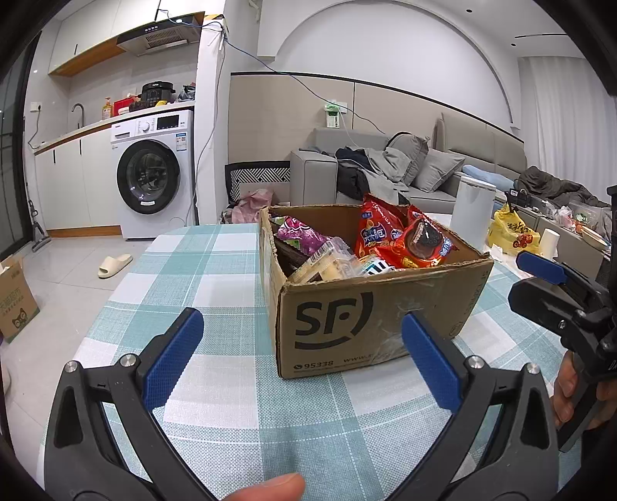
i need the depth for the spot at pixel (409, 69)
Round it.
1.7 m
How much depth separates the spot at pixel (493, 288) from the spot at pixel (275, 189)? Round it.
1.7 m
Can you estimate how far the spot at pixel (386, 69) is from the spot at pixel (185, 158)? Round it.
1.9 m
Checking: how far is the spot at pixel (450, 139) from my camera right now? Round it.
1.9 m
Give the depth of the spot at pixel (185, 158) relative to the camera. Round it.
1.3 m
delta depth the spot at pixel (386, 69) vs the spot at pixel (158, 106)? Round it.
0.6 m
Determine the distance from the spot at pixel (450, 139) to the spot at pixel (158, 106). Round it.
2.5 m
